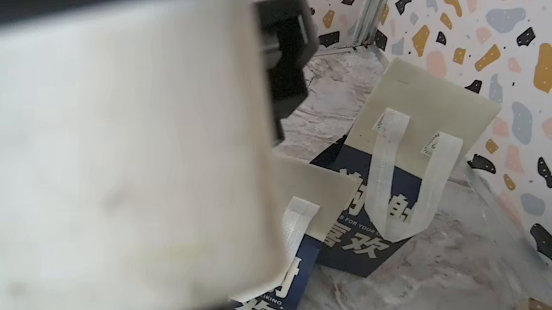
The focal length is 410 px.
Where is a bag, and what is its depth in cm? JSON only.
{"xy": [421, 122], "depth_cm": 41.1}
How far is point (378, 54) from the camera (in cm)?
90.1
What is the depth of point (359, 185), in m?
0.46
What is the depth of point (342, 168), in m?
0.45
